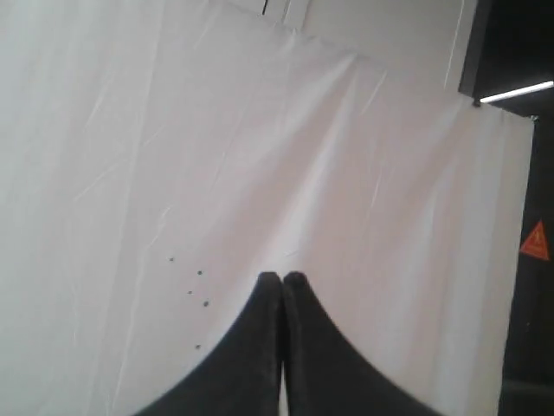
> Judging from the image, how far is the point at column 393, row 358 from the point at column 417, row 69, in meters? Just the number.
0.623
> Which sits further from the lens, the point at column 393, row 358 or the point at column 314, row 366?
point at column 393, row 358
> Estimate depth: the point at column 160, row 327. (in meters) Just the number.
0.752
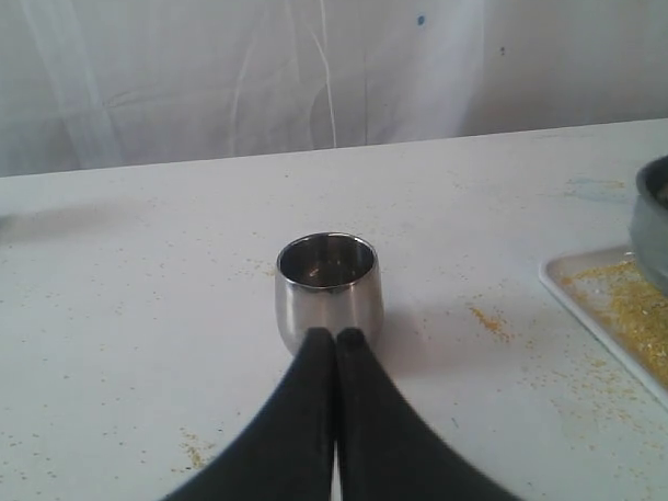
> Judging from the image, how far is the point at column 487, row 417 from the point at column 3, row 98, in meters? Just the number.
0.732
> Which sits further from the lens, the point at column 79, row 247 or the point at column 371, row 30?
point at column 371, row 30
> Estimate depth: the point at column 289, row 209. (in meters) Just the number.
0.577
